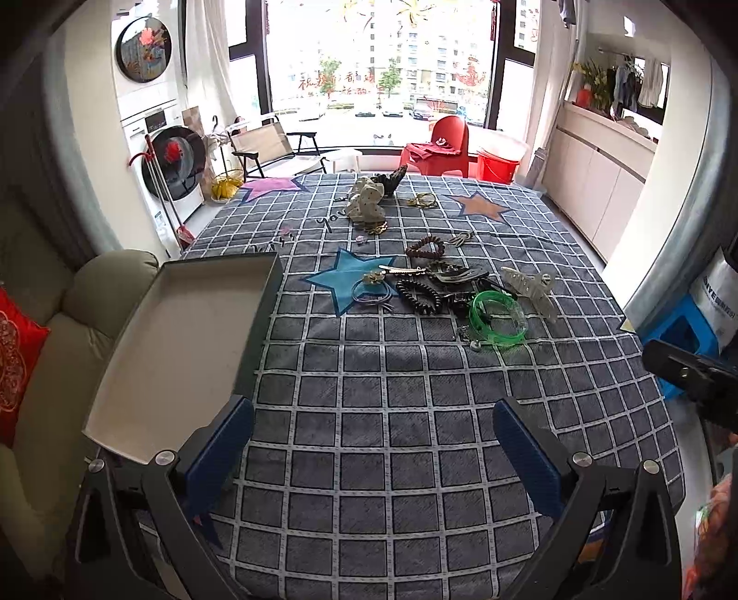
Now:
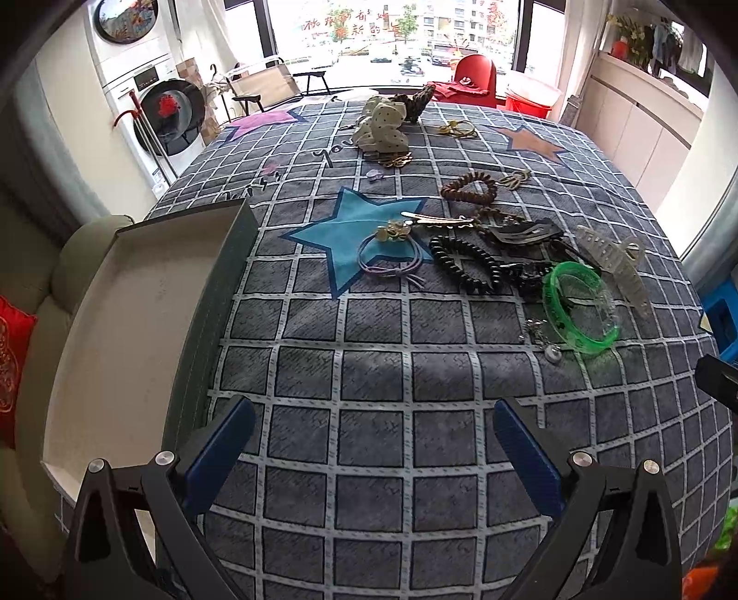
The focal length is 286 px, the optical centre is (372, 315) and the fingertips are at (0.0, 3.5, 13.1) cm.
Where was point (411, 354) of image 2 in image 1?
[384, 346]
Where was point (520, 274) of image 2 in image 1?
[453, 300]
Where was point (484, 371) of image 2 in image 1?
[428, 354]
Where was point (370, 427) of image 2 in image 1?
[361, 385]
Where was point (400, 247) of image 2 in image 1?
[378, 288]
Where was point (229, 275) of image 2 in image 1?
[268, 303]
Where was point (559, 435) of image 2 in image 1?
[482, 393]
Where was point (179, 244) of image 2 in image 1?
[221, 280]
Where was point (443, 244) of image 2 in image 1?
[404, 285]
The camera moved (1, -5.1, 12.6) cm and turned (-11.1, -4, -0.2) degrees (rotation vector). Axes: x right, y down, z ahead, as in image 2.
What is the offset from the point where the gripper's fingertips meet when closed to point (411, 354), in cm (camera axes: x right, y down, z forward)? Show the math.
Match in image 1: (384, 346)
Lens distortion: small
With the camera's turn undone = (384, 346) rotated by (11.1, 4, 0.2) degrees = (404, 290)
Shift in y = 290 - 354 = -64 px
Pixels from centre = 290 - 315 = -25 px
Depth = (focal length × move down - pixels from centre × move ahead) / shift = (286 × (-5.1) - (-25) × 12.6) / (-64) = (-1458.6 - (-315)) / (-64) = -1143.6 / (-64) = 17.9 cm
Right of the camera = (x - centre x) × depth / focal length = (411 - 372) × 17.9 / 286 = 2.4 cm
Down from the camera = (y - centre y) × depth / focal length = (354 - 315) × 17.9 / 286 = 2.4 cm
From the fingertips = (right, down, depth) - fingertips = (2.4, 2.4, 17.9) - (0.0, 3.5, 13.1) = (2.4, -1.1, 4.8) cm
Between the fingers? no
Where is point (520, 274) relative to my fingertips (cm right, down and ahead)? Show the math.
Match in image 1: (453, 300)
Lens distortion: too large to triangulate
Estimated depth ≈ 18.9 cm
Right of the camera ≈ 10.9 cm
Down from the camera ≈ -3.0 cm
From the fingertips = (right, down, depth) - fingertips = (10.9, -3.0, 18.9) - (0.0, 3.5, 13.1) = (10.9, -6.5, 5.8) cm
Between the fingers? no
